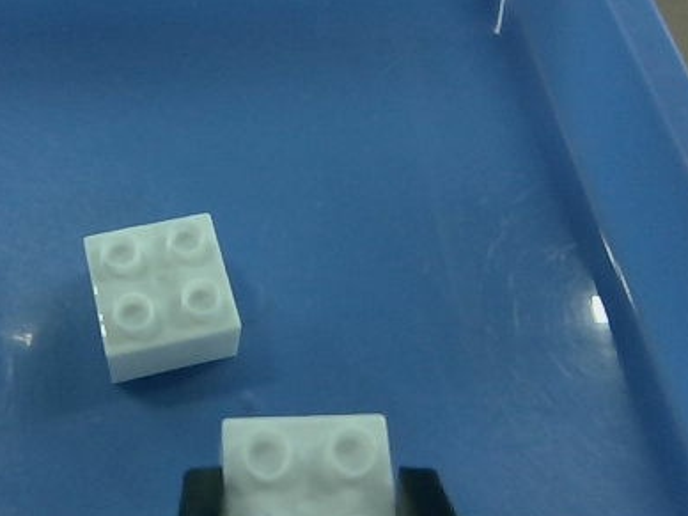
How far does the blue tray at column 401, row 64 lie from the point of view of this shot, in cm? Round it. ~26 centimeters.
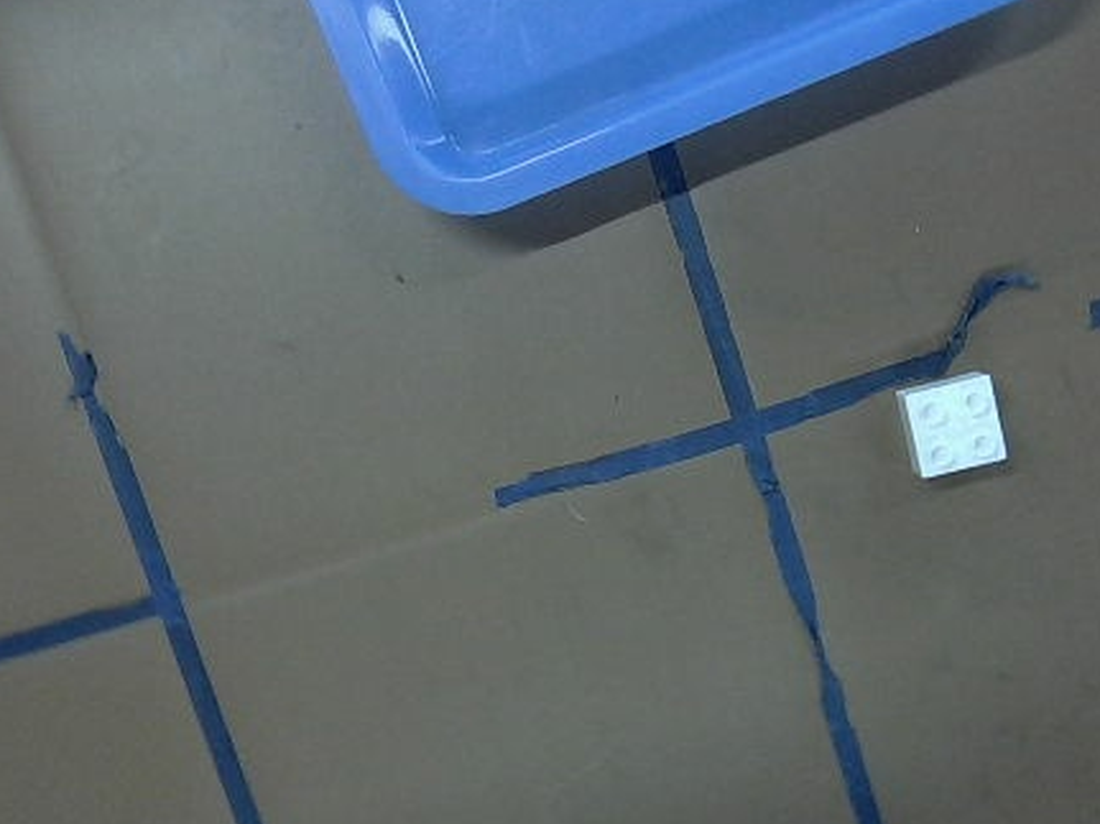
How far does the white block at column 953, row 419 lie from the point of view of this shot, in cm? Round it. ~43 centimeters.
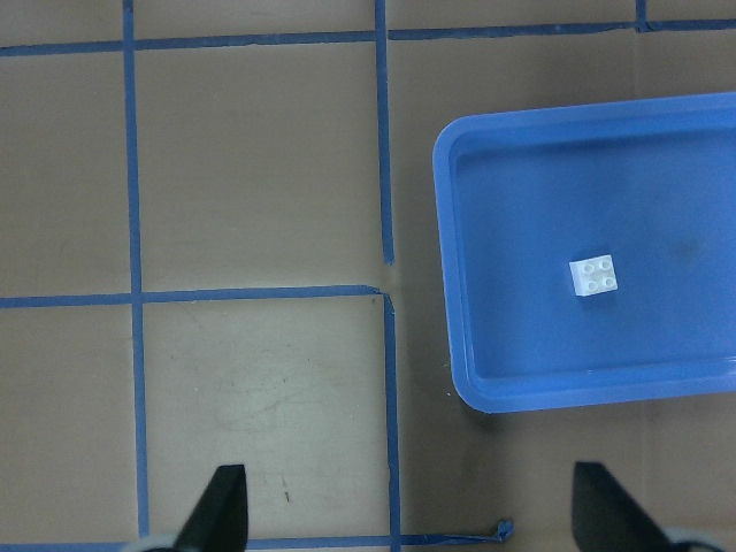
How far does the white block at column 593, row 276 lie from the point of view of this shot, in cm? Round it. ~49 centimeters.
